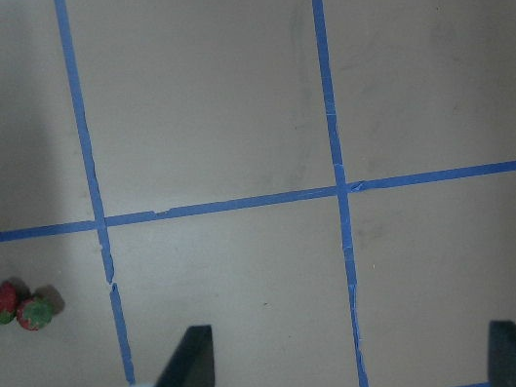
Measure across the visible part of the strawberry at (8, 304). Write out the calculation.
Actual span ≈ 4.0 cm
Edges: (8, 282), (8, 323)
Span in pixels = 323 - 282 = 41 px
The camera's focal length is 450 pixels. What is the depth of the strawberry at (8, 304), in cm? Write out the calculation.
Depth = focal length × actual span / span in pixels = 450 × 4.0 / 41 = 43.9 cm
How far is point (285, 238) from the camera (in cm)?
46.4
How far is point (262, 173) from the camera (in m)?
0.454
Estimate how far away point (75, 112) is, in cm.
43.9
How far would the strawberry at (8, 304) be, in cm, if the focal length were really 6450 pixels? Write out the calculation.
Depth = focal length × actual span / span in pixels = 6450 × 4.0 / 41 = 629.3 cm
